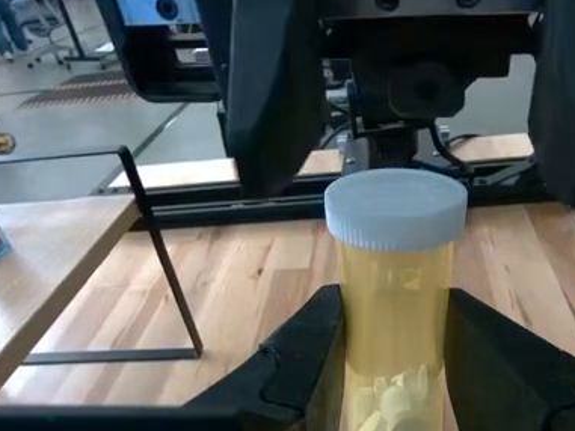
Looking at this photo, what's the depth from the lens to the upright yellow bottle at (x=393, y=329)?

Approx. 9.3 cm

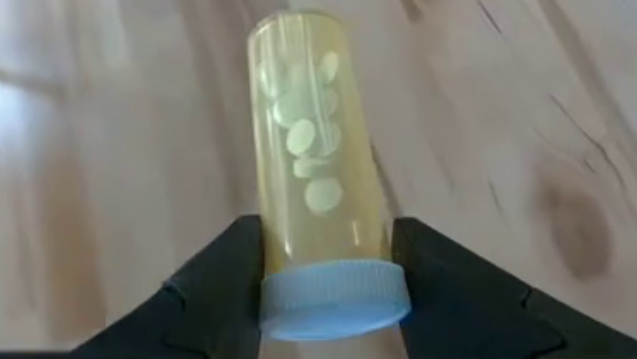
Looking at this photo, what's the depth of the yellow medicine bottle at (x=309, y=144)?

Approx. 10.8 cm

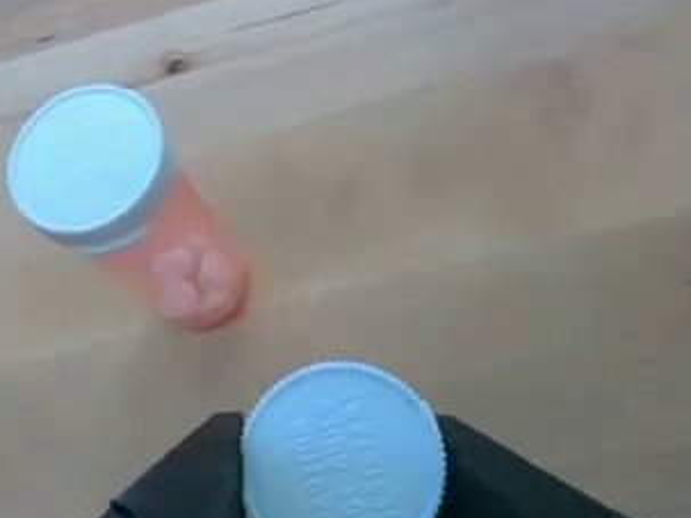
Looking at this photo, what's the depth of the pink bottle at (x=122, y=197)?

Approx. 10.9 cm

